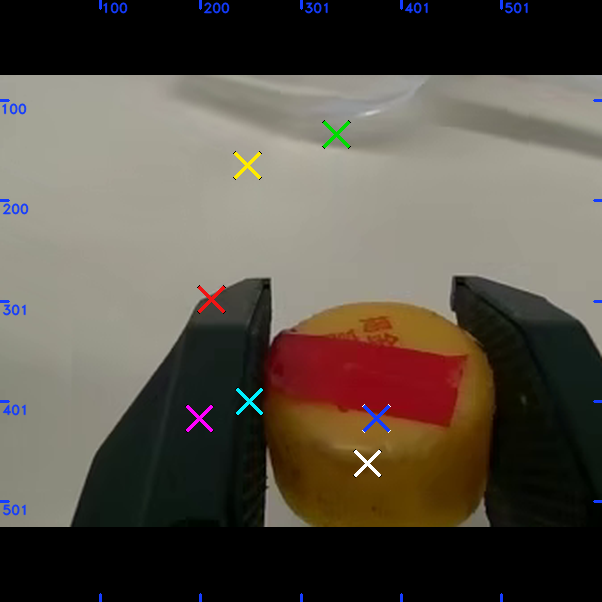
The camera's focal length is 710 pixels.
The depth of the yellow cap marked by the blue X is 3.0in.
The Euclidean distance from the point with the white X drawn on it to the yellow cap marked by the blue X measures 0.2in.
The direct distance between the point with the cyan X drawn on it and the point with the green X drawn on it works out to 6.6in.
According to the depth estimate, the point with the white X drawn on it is 2.9in from the camera.
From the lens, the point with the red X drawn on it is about 3.5in away.
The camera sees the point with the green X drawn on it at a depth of 8.9in.
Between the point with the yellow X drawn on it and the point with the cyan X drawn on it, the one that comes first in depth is the point with the cyan X drawn on it.
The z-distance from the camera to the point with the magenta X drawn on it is 2.6in.
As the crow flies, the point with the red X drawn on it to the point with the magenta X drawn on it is 1.0in.
